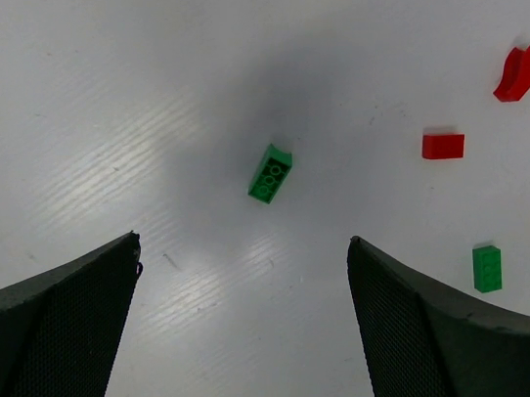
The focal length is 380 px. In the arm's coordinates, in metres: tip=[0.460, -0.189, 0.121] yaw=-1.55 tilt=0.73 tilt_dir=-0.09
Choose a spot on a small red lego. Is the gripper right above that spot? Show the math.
Small red lego: pixel (524, 66)
Spot straight below the gripper: (233, 199)
Gap right in the image ≈ 0.186 m
Gap up in the image ≈ 0.087 m
Image right, in the arm's axes = (cos(yaw), sin(yaw)) = (cos(-1.55), sin(-1.55)) = (0.021, -1.000)
Image up, in the arm's axes = (-sin(yaw), cos(yaw)) = (1.000, 0.021)
Move = gap right × image right + gap up × image up = 0.186 × (0.021, -1.000) + 0.087 × (1.000, 0.021) = (0.091, -0.184) m
Target = tip + move = (0.460, -0.189) + (0.091, -0.184) = (0.551, -0.373) m
Distance to move = √(0.091² + (-0.184)²) = 0.205 m
Lined up (within 0.02 m)? 0.205 ≥ 0.02, so no
